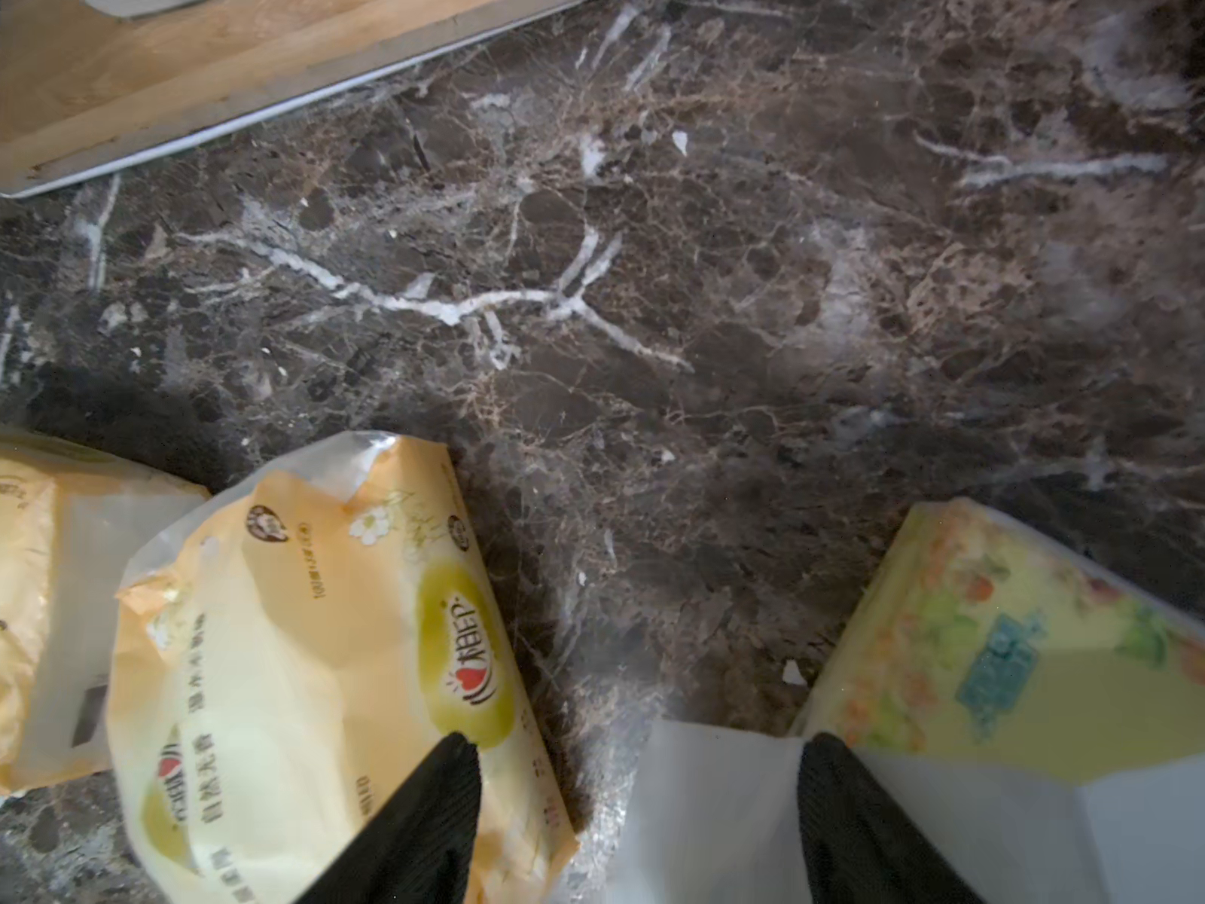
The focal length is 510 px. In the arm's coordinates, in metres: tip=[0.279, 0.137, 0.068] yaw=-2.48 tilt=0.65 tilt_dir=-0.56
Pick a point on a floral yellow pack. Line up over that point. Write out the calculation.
Floral yellow pack: at (315, 645)
Spot straight below the gripper: (681, 679)
Gap right in the picture ≈ -0.075 m
Gap up in the picture ≈ 0.015 m
Picture right, in the arm's axes = (cos(yaw), sin(yaw)) = (cos(-2.48), sin(-2.48)) = (-0.789, -0.614)
Picture up, in the arm's axes = (-sin(yaw), cos(yaw)) = (0.614, -0.789)
Move = gap right · picture right + gap up · picture up = -0.075 · (-0.789, -0.614) + 0.015 · (0.614, -0.789) = (0.068, 0.034) m
New position = tip + move = (0.279, 0.137) + (0.068, 0.034) = (0.347, 0.171) m
Length of the move = √(0.068² + 0.034²) = 0.076 m
Lined up to begin with (within 0.02 m)? 0.076 ≥ 0.02, so no
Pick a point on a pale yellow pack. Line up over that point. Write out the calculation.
Pale yellow pack: at (39, 513)
Spot straight below the gripper: (681, 679)
Gap right in the picture ≈ -0.181 m
Gap up in the picture ≈ 0.043 m
Picture right, in the arm's axes = (cos(yaw), sin(yaw)) = (cos(-2.48), sin(-2.48)) = (-0.789, -0.614)
Picture up, in the arm's axes = (-sin(yaw), cos(yaw)) = (0.614, -0.789)
Move = gap right · picture right + gap up · picture up = -0.181 · (-0.789, -0.614) + 0.043 · (0.614, -0.789) = (0.169, 0.077) m
New position = tip + move = (0.279, 0.137) + (0.169, 0.077) = (0.448, 0.214) m
Length of the move = √(0.169² + 0.077²) = 0.186 m
Lined up to begin with (within 0.02 m)? 0.186 ≥ 0.02, so no
